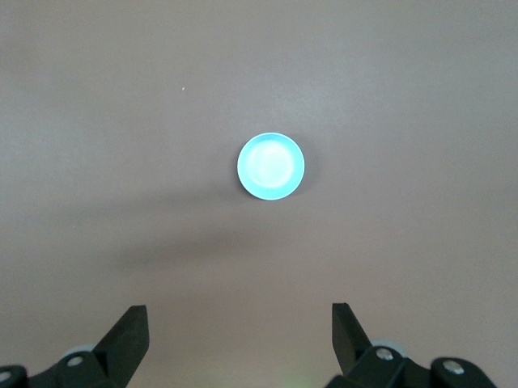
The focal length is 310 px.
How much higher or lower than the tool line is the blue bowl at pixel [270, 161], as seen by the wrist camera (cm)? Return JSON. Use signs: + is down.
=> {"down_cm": -7.4}
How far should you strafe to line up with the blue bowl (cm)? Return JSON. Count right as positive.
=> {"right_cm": 3.3}
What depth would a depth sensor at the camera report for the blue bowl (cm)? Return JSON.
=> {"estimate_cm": 59.0}
